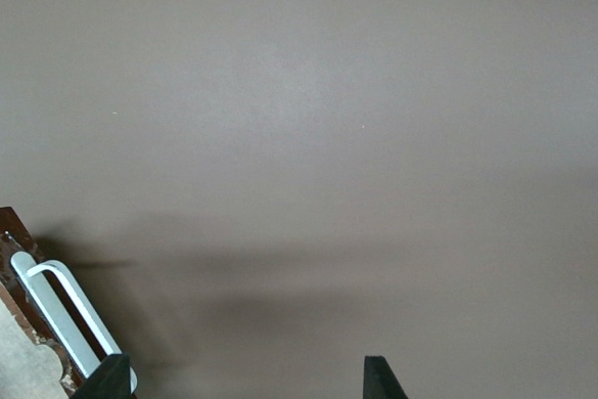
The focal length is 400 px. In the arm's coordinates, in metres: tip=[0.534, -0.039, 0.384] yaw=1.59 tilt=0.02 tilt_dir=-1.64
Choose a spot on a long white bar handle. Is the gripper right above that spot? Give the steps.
Long white bar handle: pixel (59, 310)
Spot straight below the gripper: (269, 205)
Offset right in the image ≈ -0.207 m
Offset up in the image ≈ -0.078 m
Image right, in the arm's axes = (cos(yaw), sin(yaw)) = (cos(1.59), sin(1.59)) = (-0.019, 1.000)
Image up, in the arm's axes = (-sin(yaw), cos(yaw)) = (-1.000, -0.019)
Move = offset right · image right + offset up · image up = -0.207 · (-0.019, 1.000) + (-0.078) · (-1.000, -0.019) = (0.082, -0.206) m
Goal = tip + move = (0.534, -0.039) + (0.082, -0.206) = (0.616, -0.245) m
Length of the move = √(0.082² + (-0.206)²) = 0.222 m
Lined up (within 0.02 m)? 0.222 ≥ 0.02, so no
